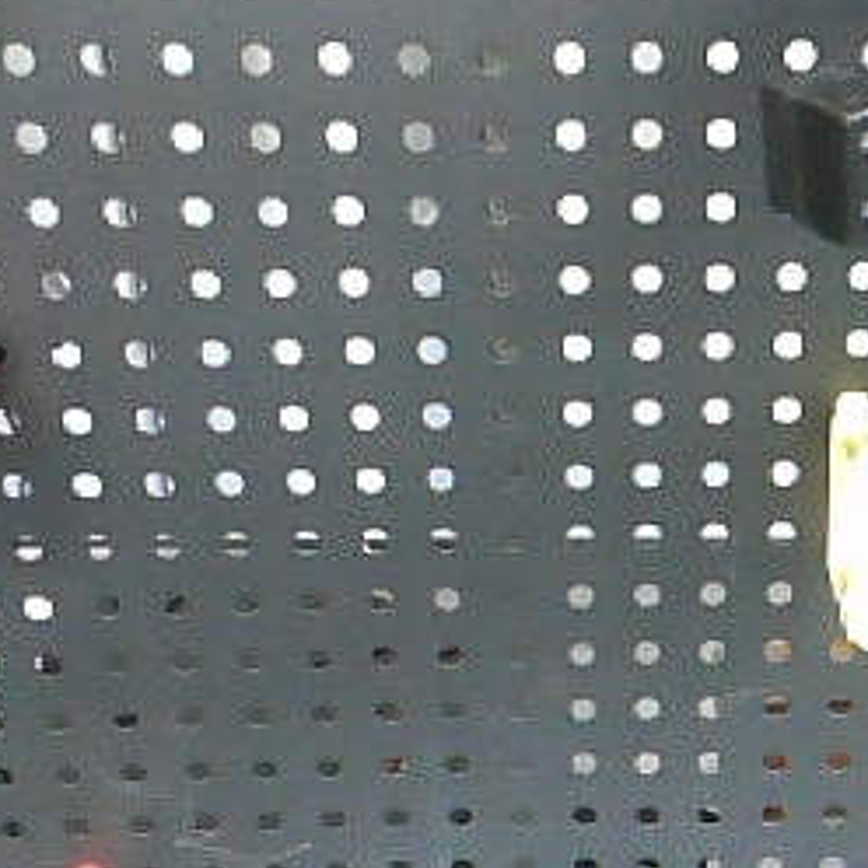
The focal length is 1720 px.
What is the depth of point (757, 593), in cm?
41.1
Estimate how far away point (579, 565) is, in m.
0.407
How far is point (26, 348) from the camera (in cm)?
37.6
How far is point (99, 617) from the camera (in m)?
0.406
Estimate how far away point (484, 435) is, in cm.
39.0
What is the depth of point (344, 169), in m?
0.361
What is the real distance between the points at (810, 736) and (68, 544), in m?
0.182
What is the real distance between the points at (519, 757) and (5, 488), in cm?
13.7
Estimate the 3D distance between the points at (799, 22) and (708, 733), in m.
0.171
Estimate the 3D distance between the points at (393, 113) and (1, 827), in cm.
20.9
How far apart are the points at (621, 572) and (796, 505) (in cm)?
4.4
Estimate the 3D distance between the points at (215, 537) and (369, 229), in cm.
8.2
